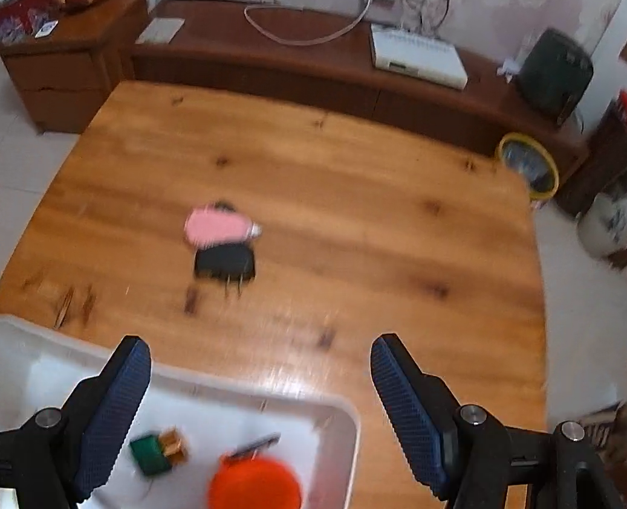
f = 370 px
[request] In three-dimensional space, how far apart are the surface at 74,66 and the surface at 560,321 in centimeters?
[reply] ~192.5 cm
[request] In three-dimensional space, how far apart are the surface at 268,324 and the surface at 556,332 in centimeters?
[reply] ~126.7 cm
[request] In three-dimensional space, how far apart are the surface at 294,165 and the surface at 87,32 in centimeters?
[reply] ~93.8 cm
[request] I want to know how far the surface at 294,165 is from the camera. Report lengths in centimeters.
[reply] 44.8 cm from the camera.
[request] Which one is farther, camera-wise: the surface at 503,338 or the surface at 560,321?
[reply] Probably the surface at 560,321.
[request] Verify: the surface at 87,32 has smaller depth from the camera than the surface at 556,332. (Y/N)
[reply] Y
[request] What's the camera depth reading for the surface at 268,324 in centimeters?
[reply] It's roughly 35.3 cm from the lens.
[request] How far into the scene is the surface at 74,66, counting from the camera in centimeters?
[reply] 90.0 cm or so.
